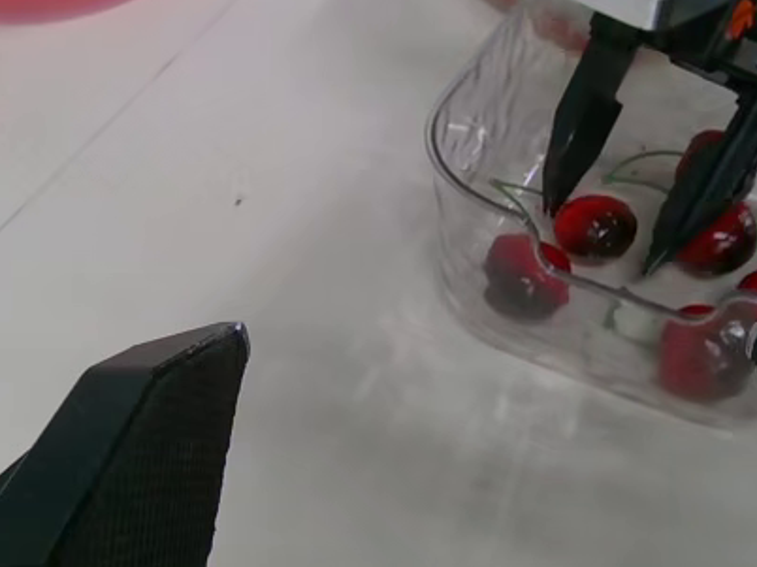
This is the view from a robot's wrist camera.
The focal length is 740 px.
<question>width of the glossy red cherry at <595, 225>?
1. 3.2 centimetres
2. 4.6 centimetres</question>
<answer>1</answer>
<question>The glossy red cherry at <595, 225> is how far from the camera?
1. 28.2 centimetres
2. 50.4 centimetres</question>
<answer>1</answer>
